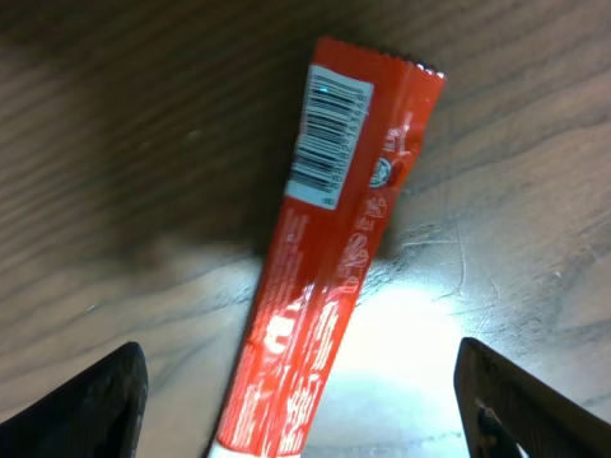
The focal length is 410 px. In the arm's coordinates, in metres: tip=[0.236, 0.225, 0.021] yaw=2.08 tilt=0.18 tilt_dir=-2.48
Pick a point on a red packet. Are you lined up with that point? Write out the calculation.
Red packet: pixel (372, 90)
Going straight down, the gripper lands at: (296, 327)
Gap right in the image: about 0.018 m
Gap up in the image: about 0.065 m
Image right, in the arm's axes = (cos(yaw), sin(yaw)) = (cos(2.08), sin(2.08)) = (-0.487, 0.873)
Image up, in the arm's axes = (-sin(yaw), cos(yaw)) = (-0.873, -0.487)
Move = gap right * image right + gap up * image up = 0.018 * (-0.487, 0.873) + 0.065 * (-0.873, -0.487) = (-0.066, -0.016) m
New position = tip + move = (0.236, 0.225) + (-0.066, -0.016) = (0.170, 0.209) m
Length of the move = sqrt((-0.066)^2 + (-0.016)^2) = 0.068 m
Lined up (within 0.02 m)? 0.068 >= 0.02, so no
